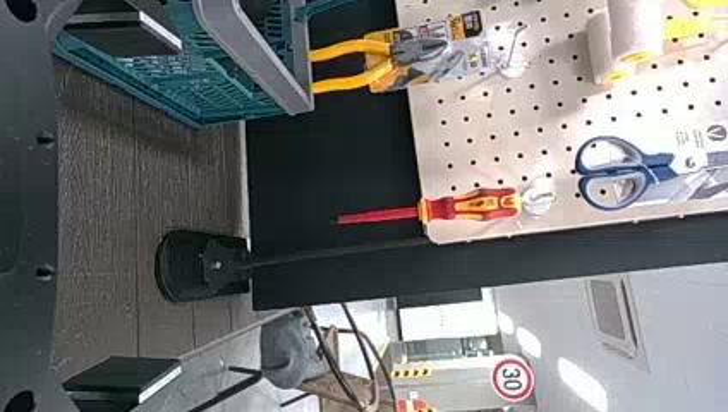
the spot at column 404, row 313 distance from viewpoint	4645mm
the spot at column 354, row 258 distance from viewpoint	518mm
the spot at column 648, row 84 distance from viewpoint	452mm
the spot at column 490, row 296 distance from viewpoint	4541mm
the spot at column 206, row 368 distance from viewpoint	1565mm
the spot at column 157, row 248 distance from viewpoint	376mm
